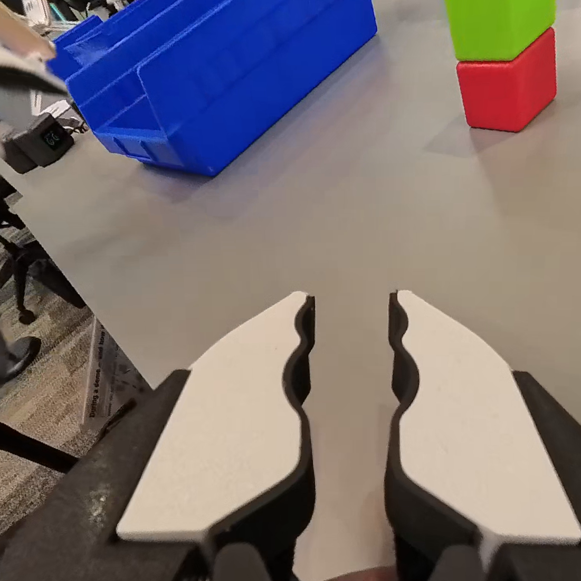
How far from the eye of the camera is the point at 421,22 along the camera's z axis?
46.2cm

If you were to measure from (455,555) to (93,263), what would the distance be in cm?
43.0

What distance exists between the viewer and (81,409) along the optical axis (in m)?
1.59

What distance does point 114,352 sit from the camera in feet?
2.44

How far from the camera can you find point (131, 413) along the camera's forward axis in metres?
0.09

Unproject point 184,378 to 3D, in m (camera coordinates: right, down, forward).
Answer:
(-0.022, 0.020, 0.094)

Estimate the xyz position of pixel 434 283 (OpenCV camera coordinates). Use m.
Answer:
(0.073, -0.003, 0.207)

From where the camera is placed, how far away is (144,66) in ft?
1.18

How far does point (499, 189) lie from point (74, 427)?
1622 millimetres

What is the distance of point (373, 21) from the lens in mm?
491

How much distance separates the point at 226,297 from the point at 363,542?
0.18 meters

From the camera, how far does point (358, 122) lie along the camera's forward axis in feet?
1.22

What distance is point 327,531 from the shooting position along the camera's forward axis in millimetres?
149

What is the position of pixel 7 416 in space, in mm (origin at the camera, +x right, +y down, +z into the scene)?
(-1069, 505, 1785)

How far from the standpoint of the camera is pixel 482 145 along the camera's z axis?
10.46 inches
